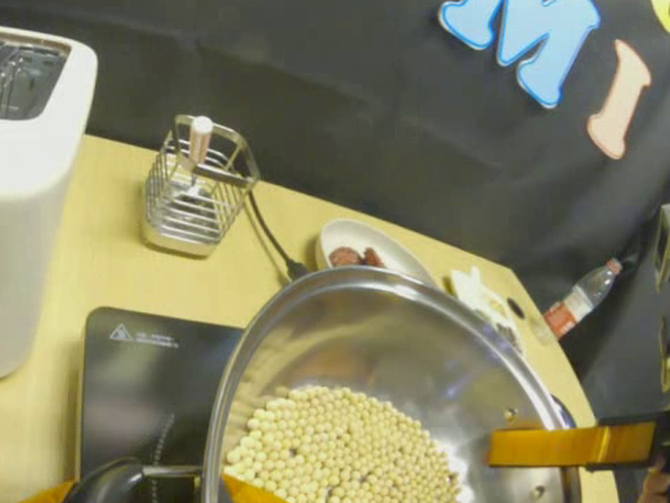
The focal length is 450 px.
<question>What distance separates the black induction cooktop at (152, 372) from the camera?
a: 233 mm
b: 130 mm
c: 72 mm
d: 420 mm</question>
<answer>a</answer>
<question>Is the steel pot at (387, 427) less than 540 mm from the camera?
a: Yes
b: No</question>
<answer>a</answer>
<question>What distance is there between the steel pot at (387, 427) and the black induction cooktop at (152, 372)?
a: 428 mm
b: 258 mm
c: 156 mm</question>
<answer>c</answer>
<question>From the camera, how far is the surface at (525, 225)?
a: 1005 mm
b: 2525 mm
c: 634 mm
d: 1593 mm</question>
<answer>a</answer>
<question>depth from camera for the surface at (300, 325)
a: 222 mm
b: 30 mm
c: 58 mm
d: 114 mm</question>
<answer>a</answer>
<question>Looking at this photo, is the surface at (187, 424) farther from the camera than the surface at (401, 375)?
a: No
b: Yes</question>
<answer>a</answer>
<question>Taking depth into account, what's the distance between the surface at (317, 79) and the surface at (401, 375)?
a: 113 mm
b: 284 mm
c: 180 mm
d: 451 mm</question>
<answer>d</answer>
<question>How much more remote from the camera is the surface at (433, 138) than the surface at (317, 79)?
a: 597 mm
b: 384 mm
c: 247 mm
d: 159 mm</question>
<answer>d</answer>
